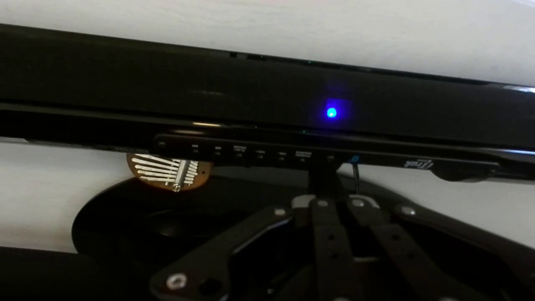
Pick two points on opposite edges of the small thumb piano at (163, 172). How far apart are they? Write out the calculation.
Real size ~ 6.3 cm
Opposite edges: (130, 169), (208, 178)
Apparent size = sqrt((208 - 130)**2 + (178 - 169)**2) = 79 px
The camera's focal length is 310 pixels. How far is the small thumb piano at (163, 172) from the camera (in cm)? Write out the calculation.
Depth = focal length * real size / apparent size = 310 * 6.3 / 79 = 24.7 cm
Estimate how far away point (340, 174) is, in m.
0.29
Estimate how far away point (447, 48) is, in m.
0.24
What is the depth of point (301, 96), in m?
0.19
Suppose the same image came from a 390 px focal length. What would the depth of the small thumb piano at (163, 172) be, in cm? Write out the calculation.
Depth = focal length * real size / apparent size = 390 * 6.3 / 79 = 31.1 cm
